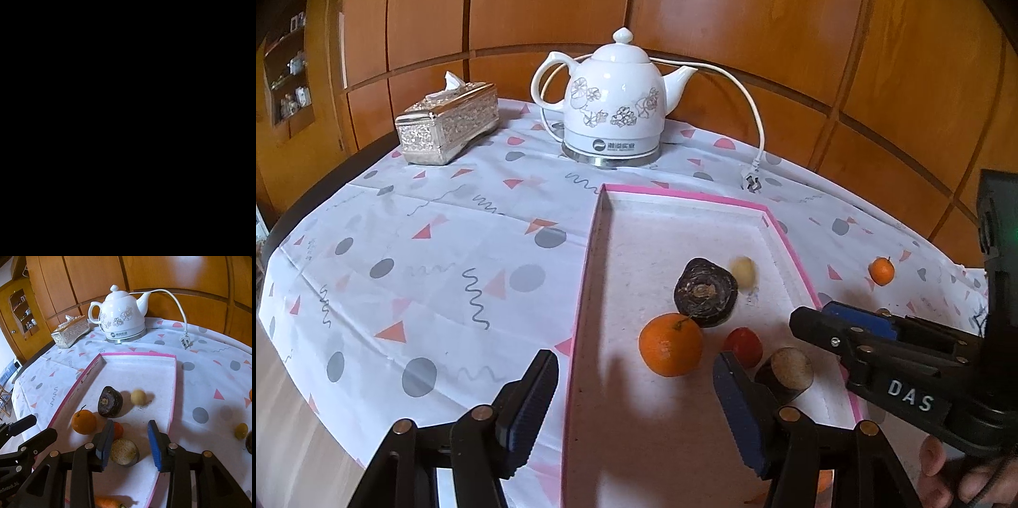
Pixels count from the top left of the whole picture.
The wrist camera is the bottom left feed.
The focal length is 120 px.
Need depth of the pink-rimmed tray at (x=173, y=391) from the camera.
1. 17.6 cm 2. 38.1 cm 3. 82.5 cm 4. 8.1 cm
1.
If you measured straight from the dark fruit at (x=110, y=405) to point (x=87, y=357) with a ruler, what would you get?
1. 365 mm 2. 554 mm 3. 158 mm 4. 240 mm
4.
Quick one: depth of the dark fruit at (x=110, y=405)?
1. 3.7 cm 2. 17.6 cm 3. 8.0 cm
2.
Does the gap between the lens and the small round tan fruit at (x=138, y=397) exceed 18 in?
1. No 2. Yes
1.
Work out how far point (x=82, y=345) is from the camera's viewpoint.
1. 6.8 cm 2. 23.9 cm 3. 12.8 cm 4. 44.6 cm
4.
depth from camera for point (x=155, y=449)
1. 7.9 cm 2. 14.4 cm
1.
